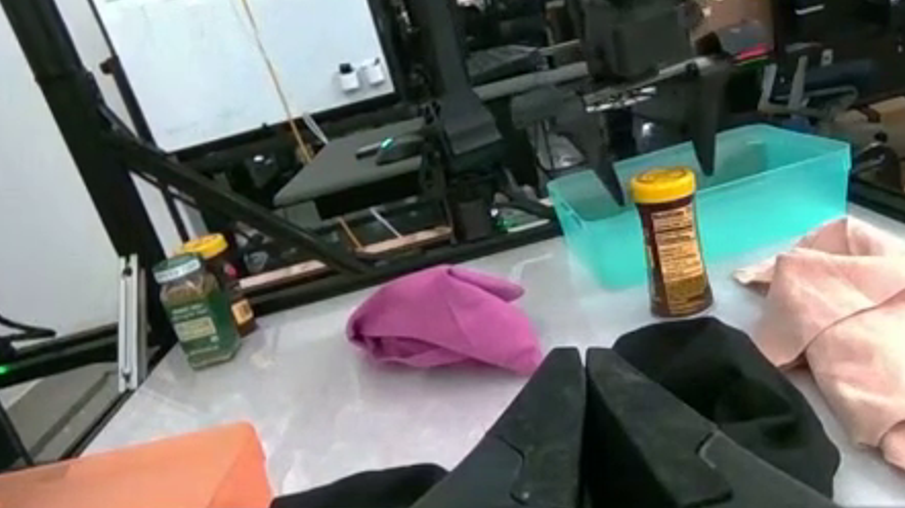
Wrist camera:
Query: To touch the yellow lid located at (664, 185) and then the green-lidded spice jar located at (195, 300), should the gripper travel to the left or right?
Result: left
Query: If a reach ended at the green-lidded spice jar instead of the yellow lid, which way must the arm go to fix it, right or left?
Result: right
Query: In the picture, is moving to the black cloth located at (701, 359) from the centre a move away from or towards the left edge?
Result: away from
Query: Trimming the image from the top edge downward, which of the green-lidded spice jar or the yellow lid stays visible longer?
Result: the green-lidded spice jar
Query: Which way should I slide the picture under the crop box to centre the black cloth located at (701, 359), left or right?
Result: left
